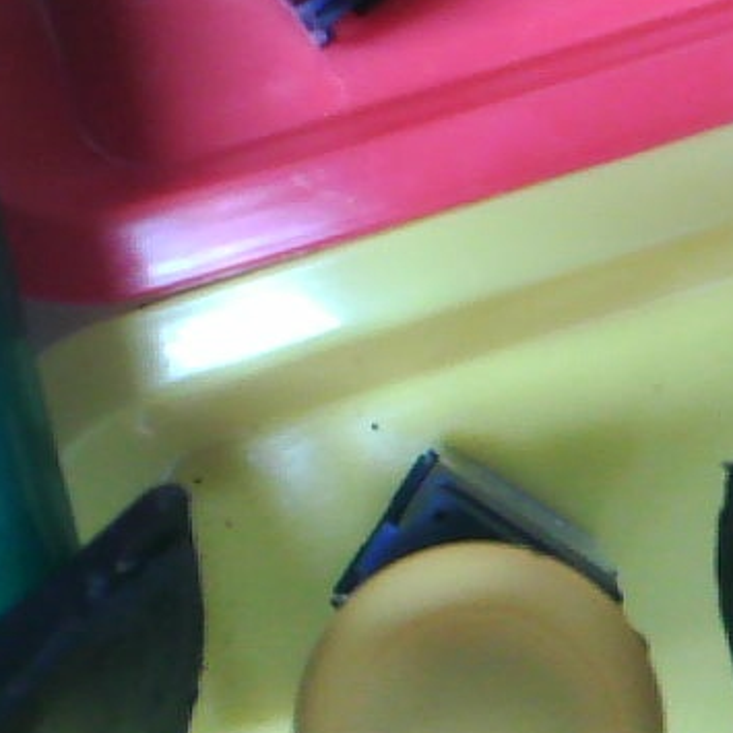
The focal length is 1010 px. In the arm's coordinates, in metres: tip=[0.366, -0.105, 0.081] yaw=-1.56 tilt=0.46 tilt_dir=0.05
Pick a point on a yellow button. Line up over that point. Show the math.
Yellow button: at (477, 674)
Spot straight below the gripper: (476, 556)
Gap right in the image ≈ 0.000 m
Gap up in the image ≈ -0.009 m
Image right, in the arm's axes = (cos(yaw), sin(yaw)) = (cos(-1.56), sin(-1.56)) = (0.011, -1.000)
Image up, in the arm's axes = (-sin(yaw), cos(yaw)) = (1.000, 0.011)
Move = gap right · image right + gap up · image up = 0.000 · (0.011, -1.000) + (-0.009) · (1.000, 0.011) = (-0.009, 0.000) m
Goal = tip + move = (0.366, -0.105) + (-0.009, 0.000) = (0.357, -0.105) m
Length of the move = √((-0.009)² + 0.000²) = 0.009 m
Lined up before moving (within 0.02 m)? 0.009 < 0.02, so yes
